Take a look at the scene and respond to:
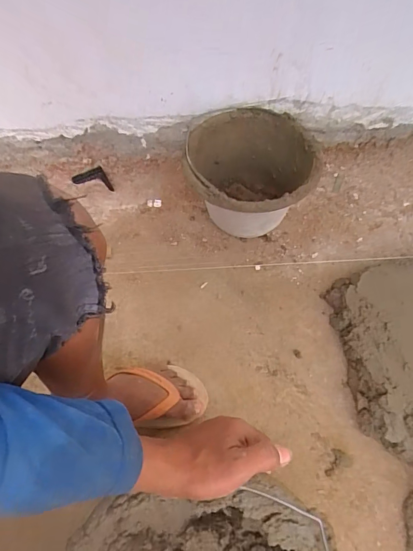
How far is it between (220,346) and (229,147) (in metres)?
0.43

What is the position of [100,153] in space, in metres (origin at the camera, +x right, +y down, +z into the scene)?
(-0.275, -0.316, 0.983)

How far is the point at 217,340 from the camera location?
700 mm

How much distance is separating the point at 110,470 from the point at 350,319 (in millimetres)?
519

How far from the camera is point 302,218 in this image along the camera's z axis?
853mm

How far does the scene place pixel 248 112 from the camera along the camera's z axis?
77.9 centimetres

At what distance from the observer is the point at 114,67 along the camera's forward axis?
84.2cm

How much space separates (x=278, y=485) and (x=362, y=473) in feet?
0.95

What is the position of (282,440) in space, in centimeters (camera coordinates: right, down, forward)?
(12.3, 26.6, 61.3)

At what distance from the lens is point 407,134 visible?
0.95 m

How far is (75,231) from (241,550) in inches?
15.09

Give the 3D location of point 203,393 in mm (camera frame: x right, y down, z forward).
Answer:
(-5, 201, 644)

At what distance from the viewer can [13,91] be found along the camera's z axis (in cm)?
85.6

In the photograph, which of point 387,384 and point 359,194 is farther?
point 359,194

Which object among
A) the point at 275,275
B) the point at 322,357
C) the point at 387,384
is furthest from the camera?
the point at 275,275

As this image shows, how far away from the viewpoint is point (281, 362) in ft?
2.22

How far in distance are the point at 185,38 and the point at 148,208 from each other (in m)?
0.38

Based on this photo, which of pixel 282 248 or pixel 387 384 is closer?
pixel 387 384

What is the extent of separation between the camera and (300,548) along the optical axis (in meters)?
0.35

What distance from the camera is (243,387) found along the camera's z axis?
2.158ft

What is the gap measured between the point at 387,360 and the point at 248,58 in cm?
58.7

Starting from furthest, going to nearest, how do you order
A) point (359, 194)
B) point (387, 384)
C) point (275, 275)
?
point (359, 194) > point (275, 275) > point (387, 384)

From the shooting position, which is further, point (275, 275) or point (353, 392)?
point (275, 275)
